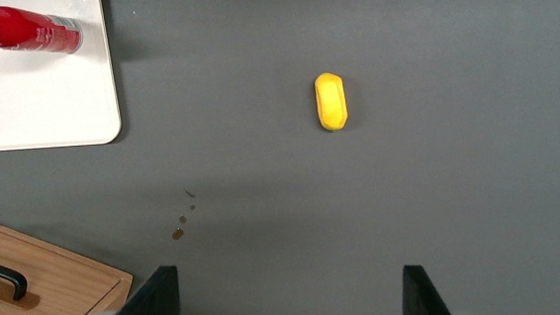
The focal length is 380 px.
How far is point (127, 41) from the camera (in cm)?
56.4
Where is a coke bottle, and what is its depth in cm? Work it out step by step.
Position in the image: (35, 30)
Edges: (32, 50), (36, 12)
Size in pixels = sqrt((36 - 32)^2 + (50 - 12)^2) = 38 px
Actual size: about 4.8 cm
Distance = focal length * actual size / size in pixels = 380 * 4.8 / 38 = 48.0 cm
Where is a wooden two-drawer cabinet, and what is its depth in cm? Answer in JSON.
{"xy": [48, 285], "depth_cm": 54.5}
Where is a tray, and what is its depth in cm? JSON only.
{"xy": [48, 103], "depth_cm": 58.5}
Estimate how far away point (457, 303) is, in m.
0.629
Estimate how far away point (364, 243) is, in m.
0.613
